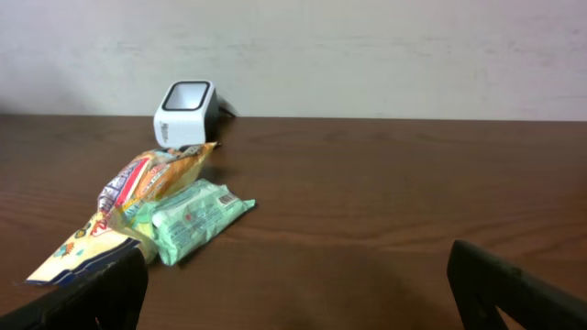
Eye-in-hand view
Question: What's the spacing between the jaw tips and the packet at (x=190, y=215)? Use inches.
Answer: It measures 9.5 inches.

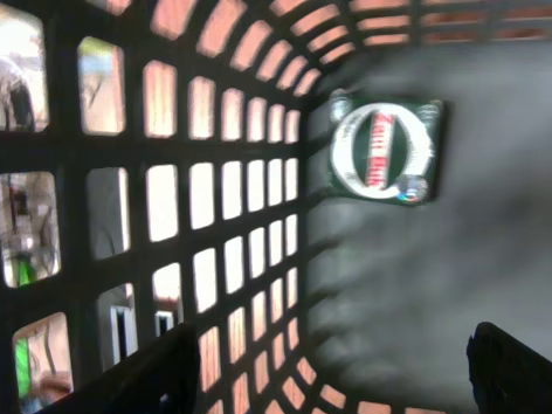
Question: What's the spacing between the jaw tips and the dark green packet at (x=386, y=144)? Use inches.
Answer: It measures 5.9 inches.

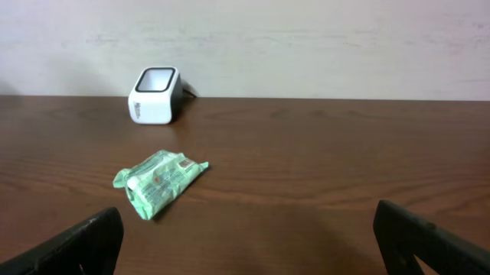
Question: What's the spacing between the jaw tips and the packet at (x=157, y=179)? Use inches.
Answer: It measures 9.5 inches.

